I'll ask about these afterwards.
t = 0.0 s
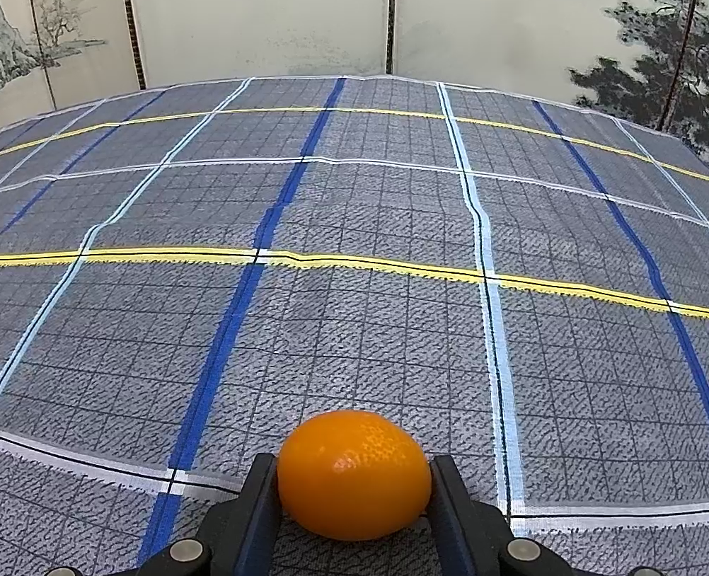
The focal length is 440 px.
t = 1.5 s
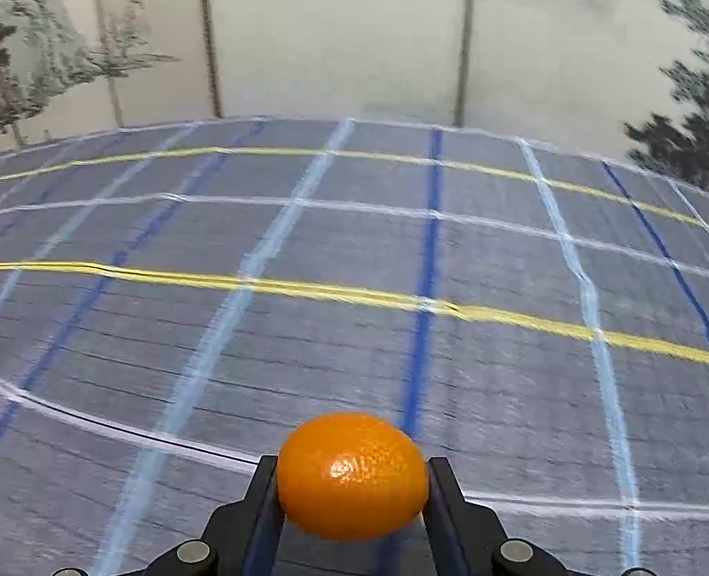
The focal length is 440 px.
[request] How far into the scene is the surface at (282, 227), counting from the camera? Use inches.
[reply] Around 12.0 inches.
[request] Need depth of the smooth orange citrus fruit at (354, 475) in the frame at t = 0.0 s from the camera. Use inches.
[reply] Around 3.6 inches.
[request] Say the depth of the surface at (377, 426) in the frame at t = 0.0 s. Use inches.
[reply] Around 4.0 inches.
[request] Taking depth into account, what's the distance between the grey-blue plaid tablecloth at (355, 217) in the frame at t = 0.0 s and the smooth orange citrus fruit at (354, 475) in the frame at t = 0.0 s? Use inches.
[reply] Around 6.0 inches.
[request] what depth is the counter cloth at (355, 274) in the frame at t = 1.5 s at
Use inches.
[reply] Around 10.2 inches.
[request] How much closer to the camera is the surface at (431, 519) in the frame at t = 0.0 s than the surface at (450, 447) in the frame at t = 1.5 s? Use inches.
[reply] 2.9 inches.
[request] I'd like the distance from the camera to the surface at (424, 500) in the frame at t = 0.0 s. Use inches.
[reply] Around 3.8 inches.
